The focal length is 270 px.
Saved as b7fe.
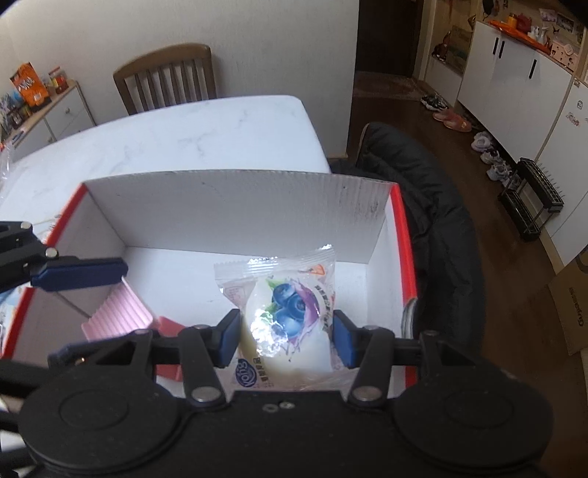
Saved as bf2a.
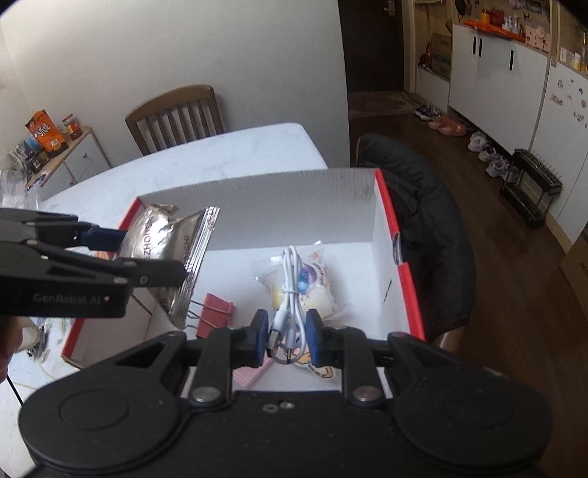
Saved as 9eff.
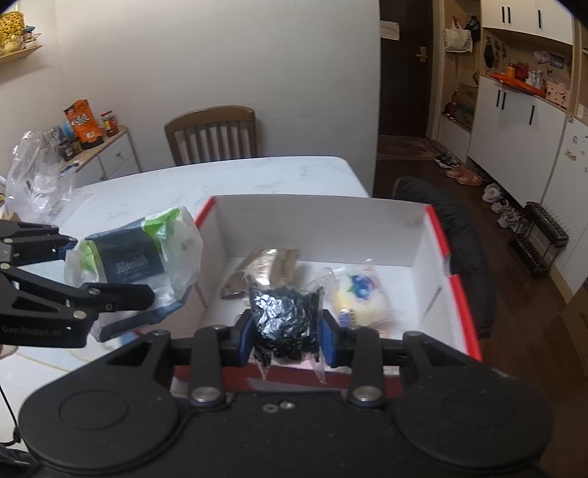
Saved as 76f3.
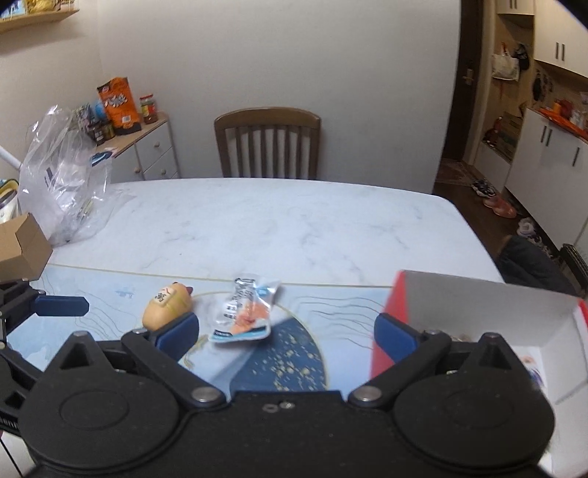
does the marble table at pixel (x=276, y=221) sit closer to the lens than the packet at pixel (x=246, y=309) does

Nope.

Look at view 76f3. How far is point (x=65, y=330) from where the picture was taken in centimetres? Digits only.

29.7

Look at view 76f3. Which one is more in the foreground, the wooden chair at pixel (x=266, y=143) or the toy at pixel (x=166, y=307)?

toy

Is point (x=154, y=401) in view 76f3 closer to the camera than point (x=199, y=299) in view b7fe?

Yep.

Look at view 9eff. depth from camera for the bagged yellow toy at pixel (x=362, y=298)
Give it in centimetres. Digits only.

28.3

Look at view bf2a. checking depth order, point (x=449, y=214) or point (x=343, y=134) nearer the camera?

point (x=449, y=214)

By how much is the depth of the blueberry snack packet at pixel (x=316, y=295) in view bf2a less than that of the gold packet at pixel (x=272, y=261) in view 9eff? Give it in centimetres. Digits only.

9.4

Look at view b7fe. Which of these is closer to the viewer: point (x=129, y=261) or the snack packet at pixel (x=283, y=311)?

snack packet at pixel (x=283, y=311)

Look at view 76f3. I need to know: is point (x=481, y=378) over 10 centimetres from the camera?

Nope.

